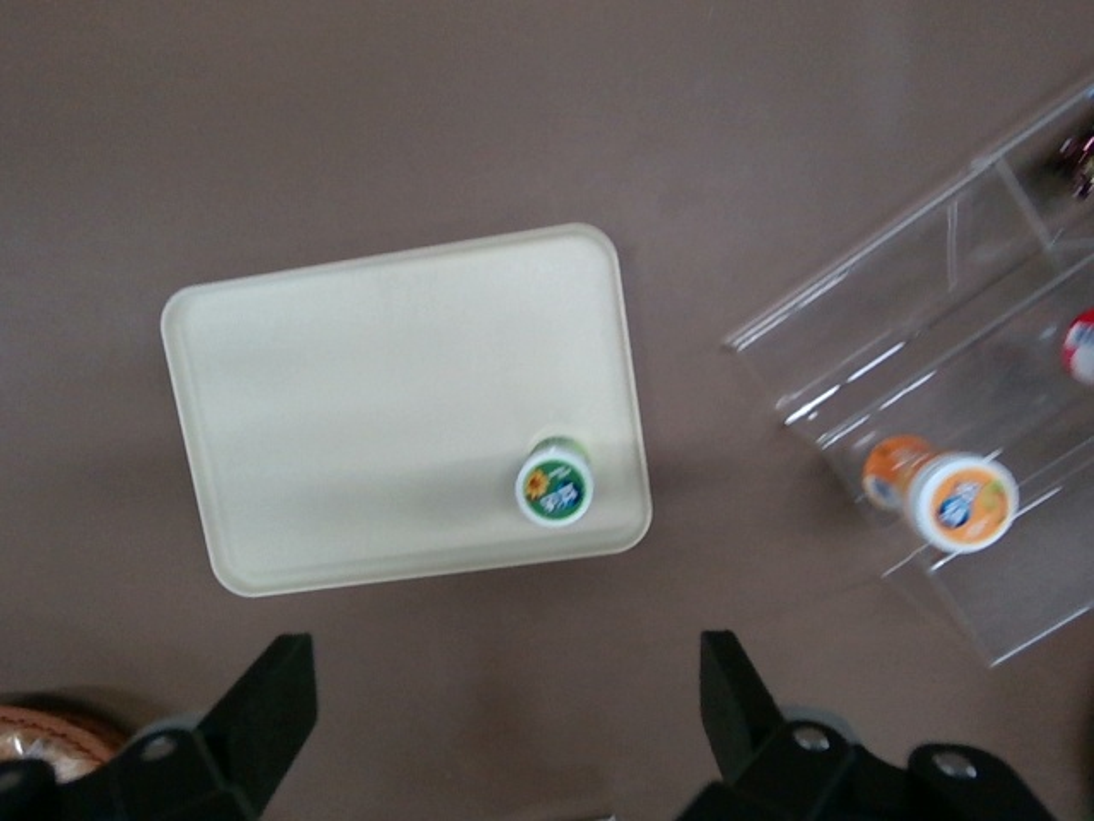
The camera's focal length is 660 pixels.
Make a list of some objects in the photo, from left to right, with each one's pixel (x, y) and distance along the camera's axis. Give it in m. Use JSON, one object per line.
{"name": "brown round container", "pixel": [76, 744], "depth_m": 0.561}
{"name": "white rectangular tray", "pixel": [371, 419], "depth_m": 0.552}
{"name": "white bottle green label", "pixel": [552, 490], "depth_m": 0.467}
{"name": "clear acrylic rack", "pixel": [947, 327], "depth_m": 0.517}
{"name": "orange bottle white cap", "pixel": [959, 503], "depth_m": 0.366}

